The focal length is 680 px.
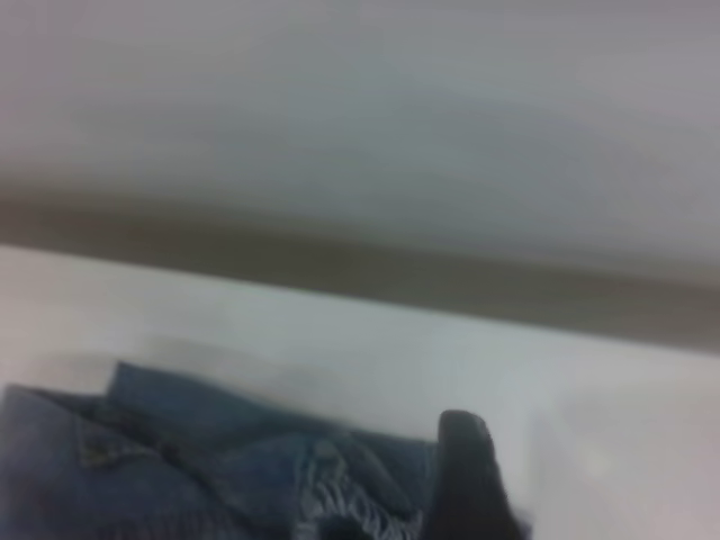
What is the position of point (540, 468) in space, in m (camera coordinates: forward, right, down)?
(0.400, 0.108, 0.112)

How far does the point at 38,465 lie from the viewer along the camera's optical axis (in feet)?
1.430

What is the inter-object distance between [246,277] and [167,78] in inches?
5.57

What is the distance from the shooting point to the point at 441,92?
370mm

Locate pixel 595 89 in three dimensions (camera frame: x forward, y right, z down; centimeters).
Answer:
(34.6, 12.1, -9.4)

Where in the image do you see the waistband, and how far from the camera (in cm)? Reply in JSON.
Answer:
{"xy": [339, 500], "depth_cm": 40.9}

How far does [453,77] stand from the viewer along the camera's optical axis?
0.359 metres

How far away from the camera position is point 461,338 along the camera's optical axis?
42.9 cm

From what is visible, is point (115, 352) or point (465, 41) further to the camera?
point (115, 352)

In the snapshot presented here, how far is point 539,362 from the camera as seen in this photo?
0.417 meters

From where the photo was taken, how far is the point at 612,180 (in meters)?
0.400

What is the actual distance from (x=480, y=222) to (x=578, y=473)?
0.168 m

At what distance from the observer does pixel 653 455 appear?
39.2 centimetres

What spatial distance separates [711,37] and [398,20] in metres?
0.142

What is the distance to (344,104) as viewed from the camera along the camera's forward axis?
0.394 m

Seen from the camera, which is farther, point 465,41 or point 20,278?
point 20,278

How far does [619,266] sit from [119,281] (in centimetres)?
33.7
